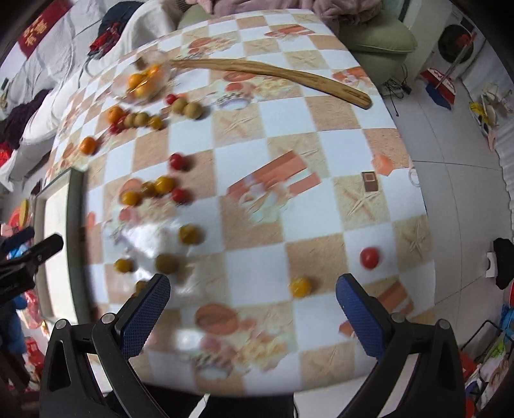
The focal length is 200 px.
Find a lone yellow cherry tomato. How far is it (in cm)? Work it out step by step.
Location: (300, 286)
Opposite edges: (290, 292), (311, 283)
Apparent span = sqrt((311 - 290)^2 + (292 - 283)^2) = 23 px
Physical span ≈ 2.2 cm
Distance = focal length * physical span / apparent span = 200 * 2.2 / 23 = 19.1 cm
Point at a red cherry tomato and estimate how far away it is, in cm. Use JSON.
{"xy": [369, 257], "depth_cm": 17.5}
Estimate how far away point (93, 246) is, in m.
0.241
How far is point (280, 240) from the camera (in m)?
0.209
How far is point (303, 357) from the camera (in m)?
0.177
